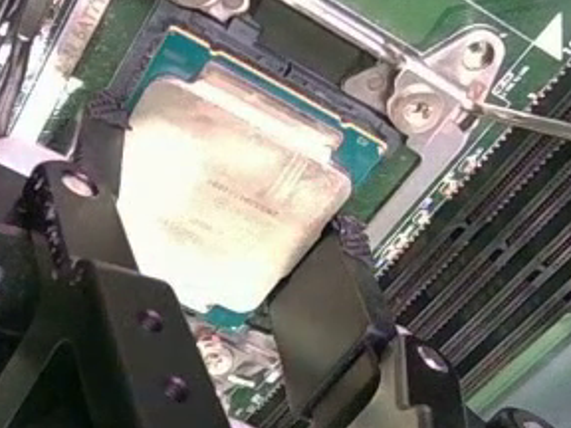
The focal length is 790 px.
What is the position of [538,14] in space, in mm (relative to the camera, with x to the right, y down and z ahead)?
(43, -34, 144)

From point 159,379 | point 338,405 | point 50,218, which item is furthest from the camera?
point 338,405

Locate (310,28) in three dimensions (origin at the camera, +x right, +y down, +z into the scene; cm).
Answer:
(0.4, -3.2, 14.1)

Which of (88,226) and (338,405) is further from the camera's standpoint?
(338,405)

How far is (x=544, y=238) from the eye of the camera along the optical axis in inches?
6.65

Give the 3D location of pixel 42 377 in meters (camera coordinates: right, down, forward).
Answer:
(-0.028, 0.019, 0.087)

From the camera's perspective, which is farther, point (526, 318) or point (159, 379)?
point (526, 318)

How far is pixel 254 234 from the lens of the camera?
5.90 inches

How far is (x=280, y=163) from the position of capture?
14.2cm

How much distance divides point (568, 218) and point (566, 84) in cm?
2.9

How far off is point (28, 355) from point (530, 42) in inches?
4.06

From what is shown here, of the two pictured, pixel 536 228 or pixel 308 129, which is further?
pixel 536 228

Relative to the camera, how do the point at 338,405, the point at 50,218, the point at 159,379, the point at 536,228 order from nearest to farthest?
the point at 159,379 < the point at 50,218 < the point at 338,405 < the point at 536,228

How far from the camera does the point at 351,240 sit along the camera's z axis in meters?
0.150

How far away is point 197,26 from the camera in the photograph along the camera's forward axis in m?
0.135

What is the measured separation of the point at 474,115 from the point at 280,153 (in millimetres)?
37

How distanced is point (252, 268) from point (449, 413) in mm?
55

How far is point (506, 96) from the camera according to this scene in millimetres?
152

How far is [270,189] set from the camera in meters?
0.145

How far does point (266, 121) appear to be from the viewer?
0.456ft

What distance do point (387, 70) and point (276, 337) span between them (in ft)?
0.175

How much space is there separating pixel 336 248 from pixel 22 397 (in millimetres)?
73

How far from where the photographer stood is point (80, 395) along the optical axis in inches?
3.15
